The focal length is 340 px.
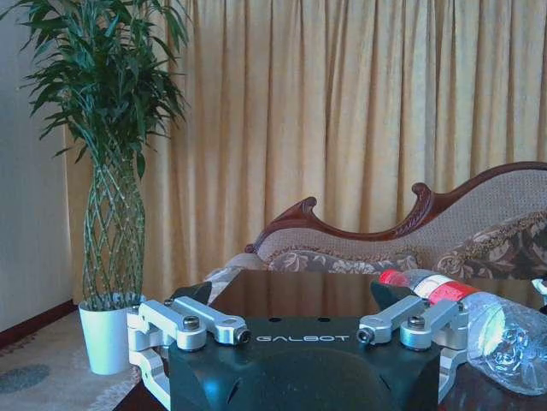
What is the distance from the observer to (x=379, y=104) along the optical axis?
2.210m

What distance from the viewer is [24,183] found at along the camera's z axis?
212.3 centimetres

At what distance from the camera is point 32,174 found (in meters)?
2.187

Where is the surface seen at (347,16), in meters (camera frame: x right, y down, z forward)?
(0.475, -1.264, 2.196)

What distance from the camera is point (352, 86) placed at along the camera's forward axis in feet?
7.323

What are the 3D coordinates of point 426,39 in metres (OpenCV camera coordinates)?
(0.961, -1.074, 2.116)

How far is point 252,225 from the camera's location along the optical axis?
7.752 ft

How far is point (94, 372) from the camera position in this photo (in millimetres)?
1716

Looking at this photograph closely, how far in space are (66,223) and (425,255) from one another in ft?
7.946

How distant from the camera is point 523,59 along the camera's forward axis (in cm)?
210.6

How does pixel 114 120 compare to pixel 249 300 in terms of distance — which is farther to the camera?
pixel 114 120

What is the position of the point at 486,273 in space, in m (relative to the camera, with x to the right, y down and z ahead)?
(0.875, 0.263, 1.383)

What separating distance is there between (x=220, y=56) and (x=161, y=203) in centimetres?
109.4

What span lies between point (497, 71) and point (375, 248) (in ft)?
4.867

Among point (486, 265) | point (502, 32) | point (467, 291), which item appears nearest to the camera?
point (467, 291)

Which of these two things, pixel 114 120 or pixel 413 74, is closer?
pixel 114 120

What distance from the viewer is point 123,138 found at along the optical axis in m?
1.703

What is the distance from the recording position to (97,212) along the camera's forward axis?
168.4 cm

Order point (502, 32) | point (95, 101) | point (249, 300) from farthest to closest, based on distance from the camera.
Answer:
point (502, 32) > point (95, 101) > point (249, 300)

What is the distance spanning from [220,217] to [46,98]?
1231mm

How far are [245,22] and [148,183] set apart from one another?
1.298 meters

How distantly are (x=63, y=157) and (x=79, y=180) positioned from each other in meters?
0.185

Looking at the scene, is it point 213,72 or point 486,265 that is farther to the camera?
point 213,72
